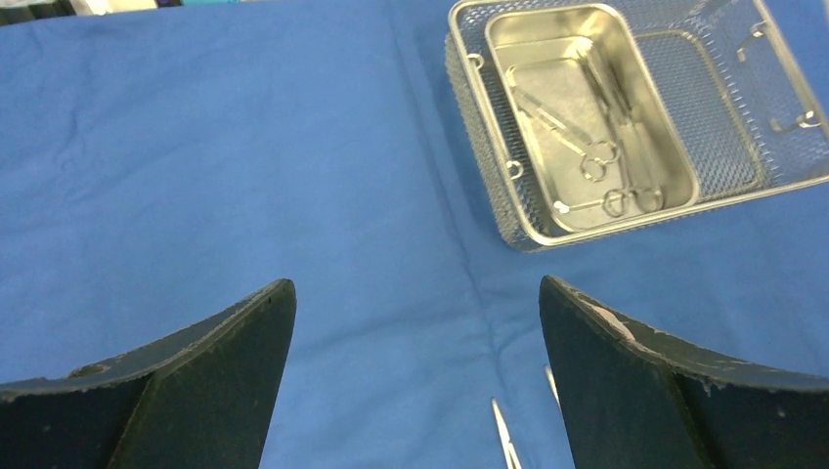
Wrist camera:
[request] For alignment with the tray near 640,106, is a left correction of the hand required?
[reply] no
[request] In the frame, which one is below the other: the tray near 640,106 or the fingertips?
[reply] the fingertips
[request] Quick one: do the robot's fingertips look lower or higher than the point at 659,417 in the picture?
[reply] higher
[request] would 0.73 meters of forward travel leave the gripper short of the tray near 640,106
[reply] no
